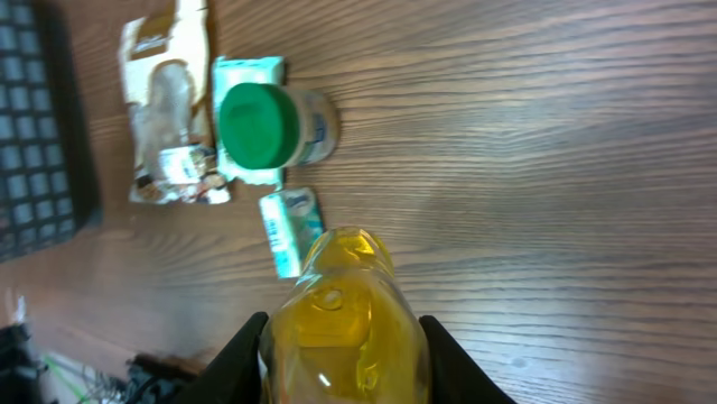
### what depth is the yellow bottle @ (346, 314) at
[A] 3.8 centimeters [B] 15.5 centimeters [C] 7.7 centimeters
C

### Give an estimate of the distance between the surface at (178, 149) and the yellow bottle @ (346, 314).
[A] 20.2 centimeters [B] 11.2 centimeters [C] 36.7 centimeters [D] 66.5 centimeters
C

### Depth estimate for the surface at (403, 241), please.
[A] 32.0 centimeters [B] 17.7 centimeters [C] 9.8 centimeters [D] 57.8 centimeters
A

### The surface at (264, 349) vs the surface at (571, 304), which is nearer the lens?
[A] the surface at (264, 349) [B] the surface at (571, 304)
A

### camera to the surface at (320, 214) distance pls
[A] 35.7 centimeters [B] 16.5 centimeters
A

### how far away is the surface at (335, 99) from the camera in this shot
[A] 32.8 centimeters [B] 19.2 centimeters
A

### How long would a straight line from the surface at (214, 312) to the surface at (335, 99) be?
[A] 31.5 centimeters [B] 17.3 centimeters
A

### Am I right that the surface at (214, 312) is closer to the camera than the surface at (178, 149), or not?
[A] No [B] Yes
A

